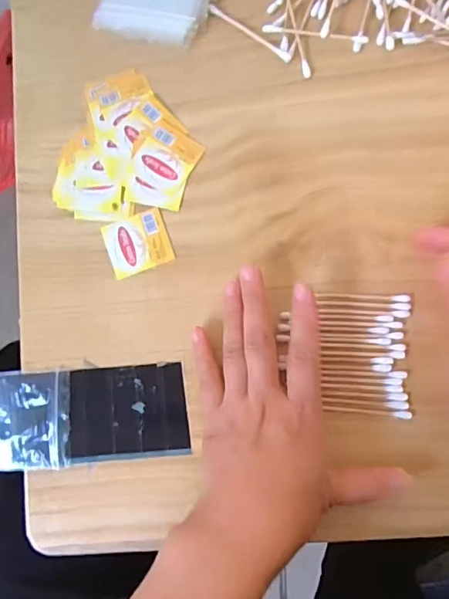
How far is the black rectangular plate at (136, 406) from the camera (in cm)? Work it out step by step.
Opposite edges: (68, 414), (187, 414)
True size ≈ 7.9 cm
Apparent size = 187 − 68 = 119 px
Focal length ≈ 480 px
Depth = focal length × true size ÷ apparent size = 480 × 7.9 ÷ 119 = 31.9 cm
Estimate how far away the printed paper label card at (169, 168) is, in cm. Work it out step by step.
Opposite edges: (176, 130), (144, 205)
True size ≈ 5.7 cm
Apparent size = √((176 − 144)² + (205 − 130)²) = 82 px
Depth = focal length × true size ÷ apparent size = 480 × 5.7 ÷ 82 = 33.4 cm
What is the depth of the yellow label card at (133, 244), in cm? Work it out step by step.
Opposite edges: (107, 254), (167, 232)
True size ≈ 4.4 cm
Apparent size = √((167 − 107)² + (254 − 232)²) = 64 px
Depth = focal length × true size ÷ apparent size = 480 × 4.4 ÷ 64 = 33.0 cm
